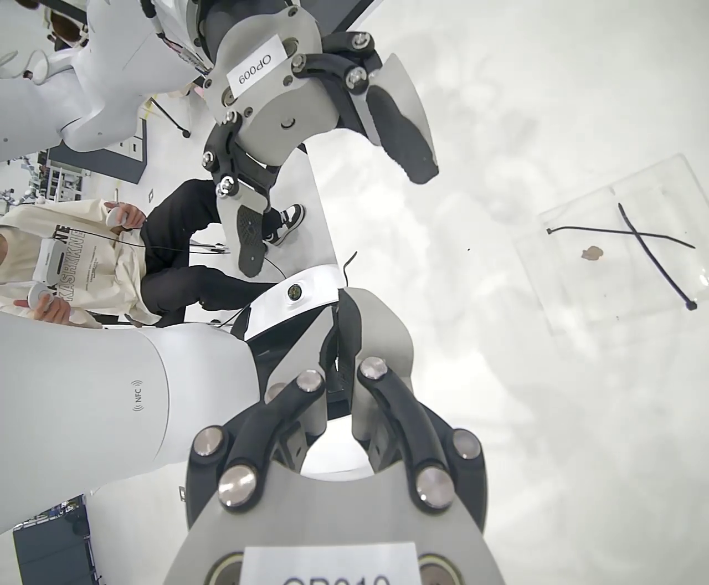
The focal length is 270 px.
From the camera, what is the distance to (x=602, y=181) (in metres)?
0.20

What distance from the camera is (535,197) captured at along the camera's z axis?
9.01 inches

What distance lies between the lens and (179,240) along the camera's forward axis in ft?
3.22

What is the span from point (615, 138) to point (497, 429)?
0.901 feet

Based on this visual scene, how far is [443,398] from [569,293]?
0.503 feet

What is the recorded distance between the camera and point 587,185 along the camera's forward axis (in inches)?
8.08

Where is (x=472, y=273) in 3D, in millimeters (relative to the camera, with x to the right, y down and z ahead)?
(129, -28, 263)

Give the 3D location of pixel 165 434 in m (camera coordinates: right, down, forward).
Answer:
(-0.246, 0.180, 0.360)

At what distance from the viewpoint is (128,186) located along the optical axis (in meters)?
2.95

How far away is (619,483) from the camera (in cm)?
18.6

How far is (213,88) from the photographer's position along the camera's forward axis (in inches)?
5.55

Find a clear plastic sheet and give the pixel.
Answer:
(581, 299)

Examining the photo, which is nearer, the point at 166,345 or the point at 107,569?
the point at 166,345

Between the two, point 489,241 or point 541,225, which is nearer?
point 541,225

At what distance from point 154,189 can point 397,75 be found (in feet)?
10.66

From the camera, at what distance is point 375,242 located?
336 mm

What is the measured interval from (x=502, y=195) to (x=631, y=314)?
0.472 feet

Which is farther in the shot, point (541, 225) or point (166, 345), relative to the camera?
point (166, 345)
